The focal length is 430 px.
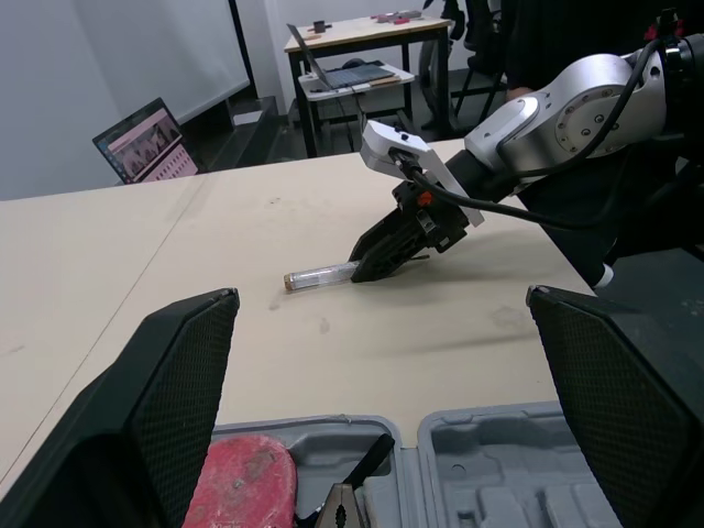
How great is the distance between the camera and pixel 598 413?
0.075 meters

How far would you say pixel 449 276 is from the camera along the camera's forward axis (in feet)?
1.171

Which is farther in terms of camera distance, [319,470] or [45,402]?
[45,402]

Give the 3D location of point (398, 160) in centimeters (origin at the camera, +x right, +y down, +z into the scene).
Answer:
(3.4, -7.0, 29.1)

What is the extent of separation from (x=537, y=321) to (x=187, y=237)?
462 mm

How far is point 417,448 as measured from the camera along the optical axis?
0.224m

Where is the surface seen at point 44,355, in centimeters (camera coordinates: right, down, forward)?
(-24.8, 7.5, 35.1)

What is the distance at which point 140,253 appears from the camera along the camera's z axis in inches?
18.95

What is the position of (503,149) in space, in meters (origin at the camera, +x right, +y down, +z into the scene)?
(0.112, -0.083, 0.311)

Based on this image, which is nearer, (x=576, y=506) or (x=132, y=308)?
(x=576, y=506)

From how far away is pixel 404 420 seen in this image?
24.6cm

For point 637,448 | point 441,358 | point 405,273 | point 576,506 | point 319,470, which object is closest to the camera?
point 637,448

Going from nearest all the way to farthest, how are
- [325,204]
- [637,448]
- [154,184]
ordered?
[637,448] < [325,204] < [154,184]

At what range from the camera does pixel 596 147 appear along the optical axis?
0.290 m

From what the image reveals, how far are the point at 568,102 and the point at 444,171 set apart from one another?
89 mm

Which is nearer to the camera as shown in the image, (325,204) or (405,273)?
(405,273)

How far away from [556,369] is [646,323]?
0.024 m

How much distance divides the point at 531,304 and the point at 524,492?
141mm

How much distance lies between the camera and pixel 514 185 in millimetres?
328

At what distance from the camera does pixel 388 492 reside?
0.207 meters

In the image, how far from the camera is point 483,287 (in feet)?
1.110

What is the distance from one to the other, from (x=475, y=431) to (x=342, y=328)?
0.415ft

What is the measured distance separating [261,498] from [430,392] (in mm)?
113
